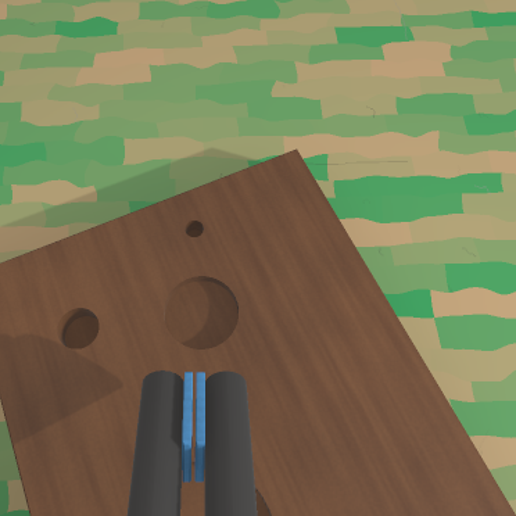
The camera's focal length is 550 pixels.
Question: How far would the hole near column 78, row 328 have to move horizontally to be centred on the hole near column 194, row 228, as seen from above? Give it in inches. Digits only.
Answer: 1.8

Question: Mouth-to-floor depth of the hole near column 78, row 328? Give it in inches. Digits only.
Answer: 0.4

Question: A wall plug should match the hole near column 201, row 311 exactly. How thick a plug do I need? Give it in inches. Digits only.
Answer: 0.9

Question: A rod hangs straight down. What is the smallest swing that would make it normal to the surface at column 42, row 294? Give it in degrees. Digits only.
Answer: 0

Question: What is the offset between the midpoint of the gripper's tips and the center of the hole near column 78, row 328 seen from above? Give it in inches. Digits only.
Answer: 1.6

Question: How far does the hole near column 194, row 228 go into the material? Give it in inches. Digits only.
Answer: 0.3

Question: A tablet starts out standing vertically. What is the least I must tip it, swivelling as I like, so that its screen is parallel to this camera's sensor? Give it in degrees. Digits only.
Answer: 68

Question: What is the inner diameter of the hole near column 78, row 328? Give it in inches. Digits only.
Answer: 0.5

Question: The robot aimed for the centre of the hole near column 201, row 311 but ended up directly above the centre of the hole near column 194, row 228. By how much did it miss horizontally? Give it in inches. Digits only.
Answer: 1.1

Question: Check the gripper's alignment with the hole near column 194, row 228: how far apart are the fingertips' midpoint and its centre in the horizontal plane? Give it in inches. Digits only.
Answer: 2.1

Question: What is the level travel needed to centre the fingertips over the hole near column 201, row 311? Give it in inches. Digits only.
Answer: 1.0

